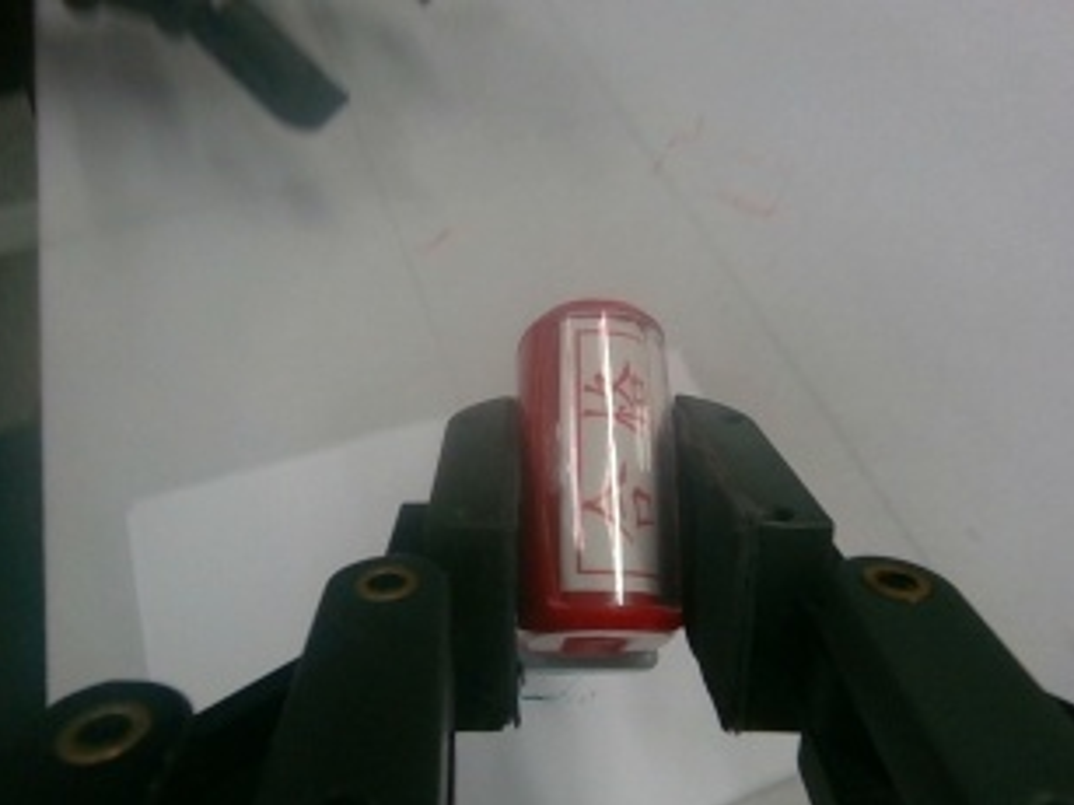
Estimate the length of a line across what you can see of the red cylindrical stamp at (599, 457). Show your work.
Real size ≈ 4.6 cm
Edges: (599, 302), (599, 656)
Size in the image = 656 − 302 = 354 px
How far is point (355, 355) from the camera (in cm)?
21.4
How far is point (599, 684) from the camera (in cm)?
16.5
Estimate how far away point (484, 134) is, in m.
0.267
